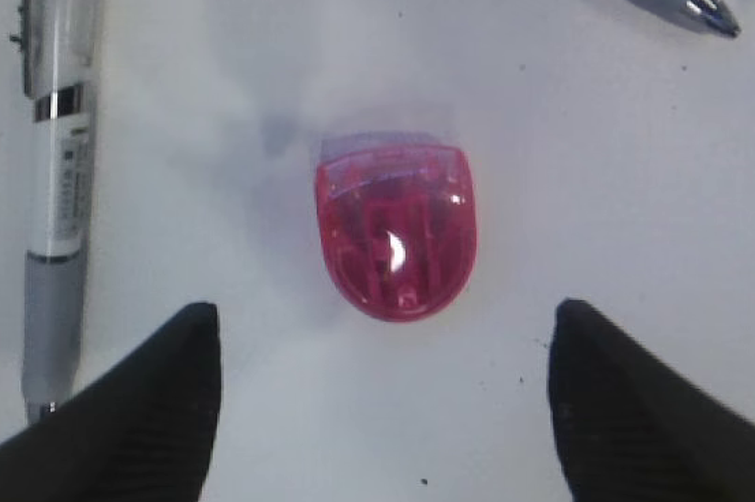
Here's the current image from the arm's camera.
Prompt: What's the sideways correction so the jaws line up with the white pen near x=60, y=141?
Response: From here, 0.073 m left.

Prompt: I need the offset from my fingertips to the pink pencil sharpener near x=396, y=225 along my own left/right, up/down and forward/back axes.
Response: I'd say 0.003 m right, 0.007 m up and 0.037 m forward.

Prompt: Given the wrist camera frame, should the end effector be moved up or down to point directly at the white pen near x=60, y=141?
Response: Up from the camera's view.

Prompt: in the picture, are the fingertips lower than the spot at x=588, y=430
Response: No.

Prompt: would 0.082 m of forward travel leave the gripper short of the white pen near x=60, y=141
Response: no

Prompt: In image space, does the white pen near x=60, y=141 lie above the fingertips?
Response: Yes.

